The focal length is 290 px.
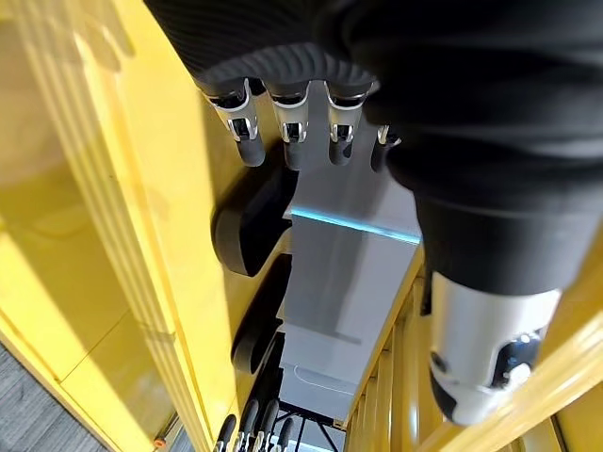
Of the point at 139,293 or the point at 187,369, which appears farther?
the point at 187,369

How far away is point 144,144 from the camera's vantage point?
0.753ft

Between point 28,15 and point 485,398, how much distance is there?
0.278 metres

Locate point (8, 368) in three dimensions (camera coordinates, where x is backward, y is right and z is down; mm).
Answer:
(-571, -583, 246)

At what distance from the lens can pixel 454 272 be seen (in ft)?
0.205

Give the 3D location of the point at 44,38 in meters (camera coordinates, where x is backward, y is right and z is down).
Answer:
(-0.170, -0.153, -0.119)

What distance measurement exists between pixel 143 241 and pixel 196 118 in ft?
0.418

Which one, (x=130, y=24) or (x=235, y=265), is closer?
(x=130, y=24)

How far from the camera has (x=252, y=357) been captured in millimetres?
569

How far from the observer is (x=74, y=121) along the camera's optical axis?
0.201 meters

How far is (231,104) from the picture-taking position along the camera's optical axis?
13.2 cm

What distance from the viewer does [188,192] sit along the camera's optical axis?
307 millimetres

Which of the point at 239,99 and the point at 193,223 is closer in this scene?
the point at 239,99

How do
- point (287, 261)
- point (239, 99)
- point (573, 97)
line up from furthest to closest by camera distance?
point (287, 261)
point (239, 99)
point (573, 97)

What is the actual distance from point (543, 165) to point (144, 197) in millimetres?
265

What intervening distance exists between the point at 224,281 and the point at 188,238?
0.488 ft

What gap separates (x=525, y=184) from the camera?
0.158 ft

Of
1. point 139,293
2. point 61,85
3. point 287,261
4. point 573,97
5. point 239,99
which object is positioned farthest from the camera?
point 287,261

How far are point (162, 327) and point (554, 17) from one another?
396 mm

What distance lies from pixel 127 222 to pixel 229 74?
21.3cm

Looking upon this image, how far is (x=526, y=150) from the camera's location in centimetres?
4.7

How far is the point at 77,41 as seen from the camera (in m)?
0.168

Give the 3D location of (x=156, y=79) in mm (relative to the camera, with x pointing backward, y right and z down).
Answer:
(-225, -114, -124)
